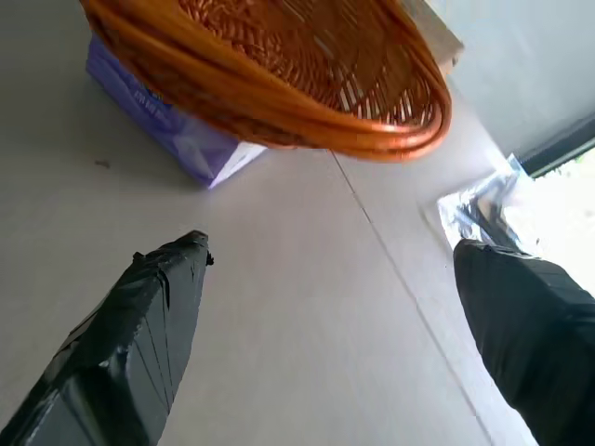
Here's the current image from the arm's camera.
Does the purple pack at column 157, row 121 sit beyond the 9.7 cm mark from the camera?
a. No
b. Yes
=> b. Yes
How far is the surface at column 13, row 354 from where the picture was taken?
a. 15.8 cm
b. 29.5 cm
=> a. 15.8 cm
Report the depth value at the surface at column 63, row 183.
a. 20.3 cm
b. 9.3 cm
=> a. 20.3 cm
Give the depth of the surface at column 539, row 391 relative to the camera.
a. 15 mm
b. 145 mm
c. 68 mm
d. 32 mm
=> c. 68 mm
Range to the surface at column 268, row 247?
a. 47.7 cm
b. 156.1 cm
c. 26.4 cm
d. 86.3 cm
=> c. 26.4 cm
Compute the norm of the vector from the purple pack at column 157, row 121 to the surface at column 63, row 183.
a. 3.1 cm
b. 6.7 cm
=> b. 6.7 cm
